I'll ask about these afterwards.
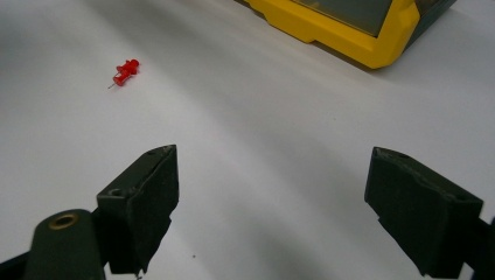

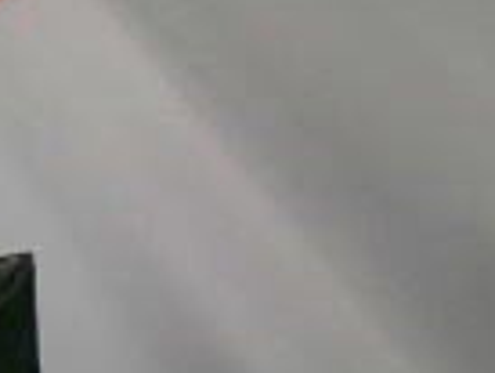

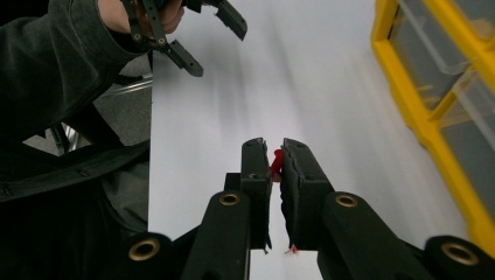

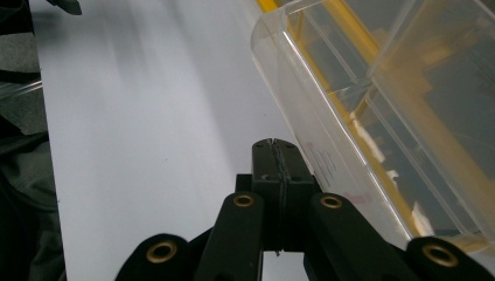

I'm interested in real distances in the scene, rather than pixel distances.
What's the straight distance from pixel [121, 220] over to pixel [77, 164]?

~9.2 cm

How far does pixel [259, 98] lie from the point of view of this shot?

~30.9 cm

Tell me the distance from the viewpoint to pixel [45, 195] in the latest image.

~37.0 cm

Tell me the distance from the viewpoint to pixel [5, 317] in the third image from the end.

~8.2 cm

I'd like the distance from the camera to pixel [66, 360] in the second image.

~16.1 cm

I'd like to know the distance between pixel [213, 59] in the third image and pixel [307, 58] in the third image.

~14.5 cm

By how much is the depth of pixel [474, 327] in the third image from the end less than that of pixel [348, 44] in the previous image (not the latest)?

19.6 cm

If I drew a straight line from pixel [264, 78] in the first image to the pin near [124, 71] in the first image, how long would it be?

~12.8 cm

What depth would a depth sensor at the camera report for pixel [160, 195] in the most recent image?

~27.4 cm

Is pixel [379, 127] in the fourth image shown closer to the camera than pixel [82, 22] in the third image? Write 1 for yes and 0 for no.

1

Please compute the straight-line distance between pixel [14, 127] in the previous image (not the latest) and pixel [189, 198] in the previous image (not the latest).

~30.9 cm

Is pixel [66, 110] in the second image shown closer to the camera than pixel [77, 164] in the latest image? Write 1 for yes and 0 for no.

1

